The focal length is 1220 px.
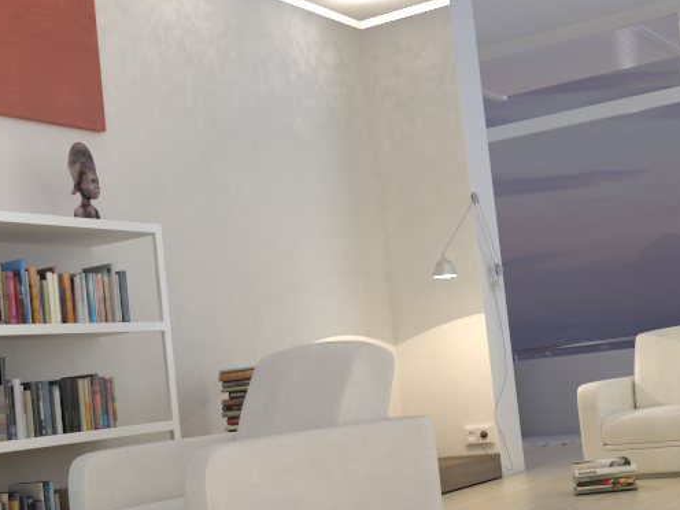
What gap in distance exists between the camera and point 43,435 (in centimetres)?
511

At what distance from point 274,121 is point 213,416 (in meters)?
1.95

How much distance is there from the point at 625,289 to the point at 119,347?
9749 mm

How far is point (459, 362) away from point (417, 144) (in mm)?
1514

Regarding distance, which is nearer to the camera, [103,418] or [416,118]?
[103,418]

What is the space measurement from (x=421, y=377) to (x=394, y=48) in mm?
2276

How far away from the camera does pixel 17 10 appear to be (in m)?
5.85

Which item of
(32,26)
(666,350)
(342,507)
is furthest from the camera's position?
(666,350)

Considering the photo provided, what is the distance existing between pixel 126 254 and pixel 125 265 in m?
0.06

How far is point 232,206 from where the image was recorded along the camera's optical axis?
707 cm

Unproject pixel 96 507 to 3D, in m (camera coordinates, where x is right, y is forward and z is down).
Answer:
(-0.80, 4.00, 0.83)

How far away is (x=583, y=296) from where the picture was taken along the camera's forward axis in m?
14.7

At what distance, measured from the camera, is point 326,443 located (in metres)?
3.63

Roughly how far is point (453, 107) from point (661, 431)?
2671 millimetres

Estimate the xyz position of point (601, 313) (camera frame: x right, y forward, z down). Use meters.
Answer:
(3.18, 14.66, 0.71)

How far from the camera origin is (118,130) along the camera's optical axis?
20.9ft

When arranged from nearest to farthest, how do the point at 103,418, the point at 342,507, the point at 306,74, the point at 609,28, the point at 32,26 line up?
the point at 342,507 → the point at 103,418 → the point at 32,26 → the point at 306,74 → the point at 609,28

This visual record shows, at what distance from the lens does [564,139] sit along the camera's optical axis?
585 inches

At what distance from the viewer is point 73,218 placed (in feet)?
17.6

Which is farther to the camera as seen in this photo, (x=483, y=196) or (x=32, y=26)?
(x=483, y=196)

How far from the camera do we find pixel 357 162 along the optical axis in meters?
8.29

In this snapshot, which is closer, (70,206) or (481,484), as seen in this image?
(70,206)

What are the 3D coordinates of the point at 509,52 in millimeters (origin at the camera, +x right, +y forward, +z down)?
(1505, 10788, -1793)
